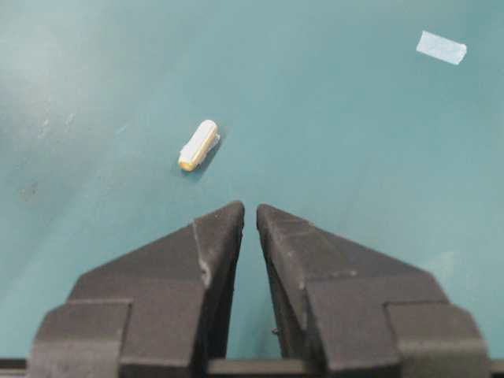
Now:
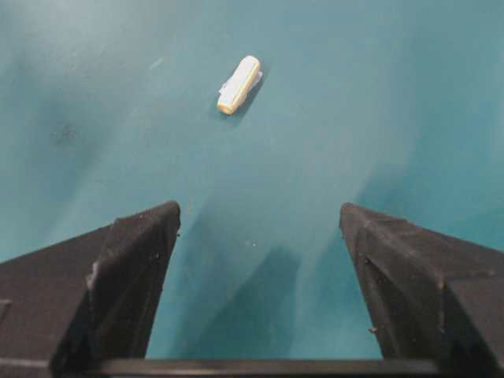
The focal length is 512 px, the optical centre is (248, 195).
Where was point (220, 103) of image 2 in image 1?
[181, 161]
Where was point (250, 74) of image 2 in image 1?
[208, 135]
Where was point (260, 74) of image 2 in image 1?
[218, 136]
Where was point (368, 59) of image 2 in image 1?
[317, 122]
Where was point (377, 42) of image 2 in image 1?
[324, 108]
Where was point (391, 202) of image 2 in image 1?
hidden
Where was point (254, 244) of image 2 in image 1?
hidden
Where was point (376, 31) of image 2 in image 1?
[322, 99]
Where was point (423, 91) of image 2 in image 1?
[369, 148]
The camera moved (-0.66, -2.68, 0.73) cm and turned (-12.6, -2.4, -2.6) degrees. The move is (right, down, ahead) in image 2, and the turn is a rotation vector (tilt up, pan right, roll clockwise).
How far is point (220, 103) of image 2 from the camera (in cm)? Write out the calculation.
In image 1: (181, 161)
Lens distortion: small
Without the rotation = (181, 161) rotated by (12.6, 2.4, 2.6) degrees = (205, 42)
Parallax in y = 42 − 103 = -61 px
Pixels from centre = 42 − 195 = -153 px
Depth = (focal length × move down − pixels from centre × move ahead) ÷ parallax = (512 × (-2.68) − (-153) × 0.73) ÷ (-61) = (-1372.16 − (-111.69)) ÷ (-61) = -1260.47 ÷ (-61) = 20.7 cm
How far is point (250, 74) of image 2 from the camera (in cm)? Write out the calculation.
In image 1: (208, 135)
Lens distortion: small
Without the rotation = (208, 135) rotated by (12.6, 2.4, 2.6) degrees = (234, 15)
Parallax in y = 15 − 74 = -59 px
Pixels from centre = 15 − 195 = -180 px
Depth = (focal length × move down − pixels from centre × move ahead) ÷ parallax = (512 × (-2.68) − (-180) × 0.73) ÷ (-59) = (-1372.16 − (-131.4)) ÷ (-59) = -1240.76 ÷ (-59) = 21.0 cm
